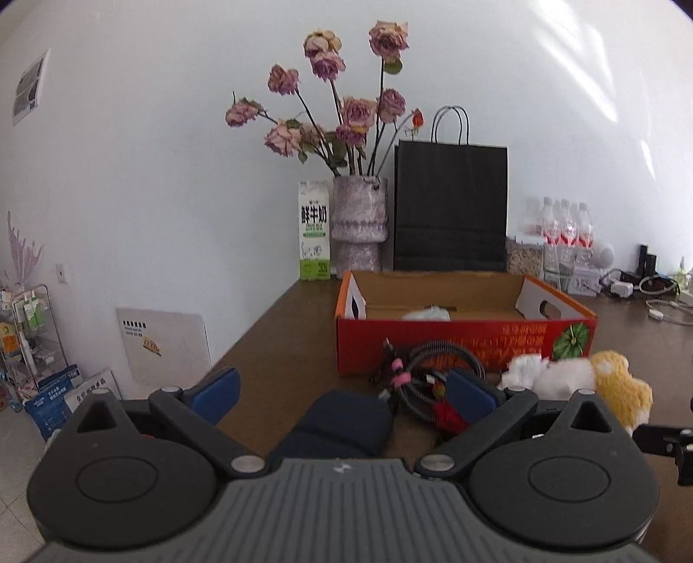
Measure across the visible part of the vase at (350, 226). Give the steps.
Real size ≈ 12.5 cm
Endpoints: (330, 227), (387, 225)
Size in the image = √((387 - 330)² + (227 - 225)²) = 57 px
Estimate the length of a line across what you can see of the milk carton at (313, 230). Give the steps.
Real size ≈ 6.8 cm
Endpoints: (299, 230), (329, 230)
Size in the image = 329 - 299 = 30 px
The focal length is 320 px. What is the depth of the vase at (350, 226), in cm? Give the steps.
Distance from the camera = focal length · real size / size in the image = 320 · 12.5 / 57 = 70.2 cm
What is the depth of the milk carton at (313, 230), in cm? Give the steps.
Distance from the camera = focal length · real size / size in the image = 320 · 6.8 / 30 = 72.5 cm
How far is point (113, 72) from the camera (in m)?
0.74
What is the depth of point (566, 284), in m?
0.62
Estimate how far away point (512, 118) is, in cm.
66.7
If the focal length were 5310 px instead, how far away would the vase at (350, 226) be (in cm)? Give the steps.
Distance from the camera = focal length · real size / size in the image = 5310 · 12.5 / 57 = 1164.5 cm
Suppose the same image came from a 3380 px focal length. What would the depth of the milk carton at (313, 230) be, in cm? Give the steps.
Distance from the camera = focal length · real size / size in the image = 3380 · 6.8 / 30 = 766.1 cm
